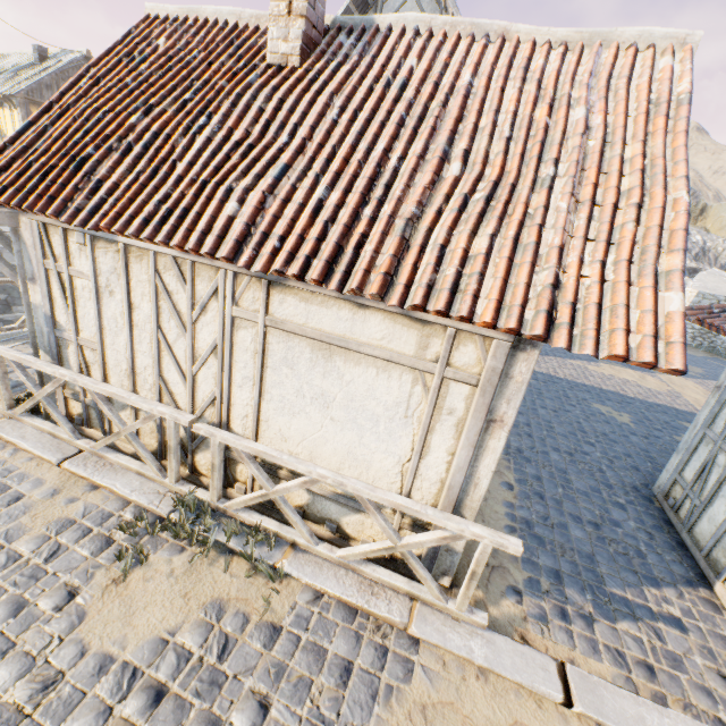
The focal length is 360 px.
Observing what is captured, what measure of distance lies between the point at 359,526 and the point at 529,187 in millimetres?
3883

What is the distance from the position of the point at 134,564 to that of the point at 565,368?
12.8 meters

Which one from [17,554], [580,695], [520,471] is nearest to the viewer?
[580,695]

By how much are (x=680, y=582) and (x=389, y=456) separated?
14.2ft

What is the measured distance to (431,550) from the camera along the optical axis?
3.82m

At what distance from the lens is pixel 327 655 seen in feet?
10.5

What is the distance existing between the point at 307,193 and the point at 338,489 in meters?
3.15

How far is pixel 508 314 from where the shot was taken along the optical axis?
2844 mm

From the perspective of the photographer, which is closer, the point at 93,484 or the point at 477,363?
the point at 477,363

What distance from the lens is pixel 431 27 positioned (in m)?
4.76

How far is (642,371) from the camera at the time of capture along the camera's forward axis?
13.8 metres

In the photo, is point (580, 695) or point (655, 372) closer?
point (580, 695)

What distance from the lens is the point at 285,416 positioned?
3945mm

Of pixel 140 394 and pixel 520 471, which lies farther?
pixel 520 471

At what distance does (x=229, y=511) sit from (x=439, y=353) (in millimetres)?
3015

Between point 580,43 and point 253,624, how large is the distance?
7.21 metres

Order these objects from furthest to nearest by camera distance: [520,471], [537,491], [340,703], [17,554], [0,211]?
[520,471], [537,491], [0,211], [17,554], [340,703]

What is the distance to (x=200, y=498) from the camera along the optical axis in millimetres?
4285

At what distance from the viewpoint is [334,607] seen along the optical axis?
11.7 feet

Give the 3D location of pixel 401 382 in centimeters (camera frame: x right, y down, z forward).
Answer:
(35, 18, 338)

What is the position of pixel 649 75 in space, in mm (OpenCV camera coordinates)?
(3079, -3091, 3902)

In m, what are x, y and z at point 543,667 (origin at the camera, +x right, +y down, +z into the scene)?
(1.67, 2.82, 3.36)

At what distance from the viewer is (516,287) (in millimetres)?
2934
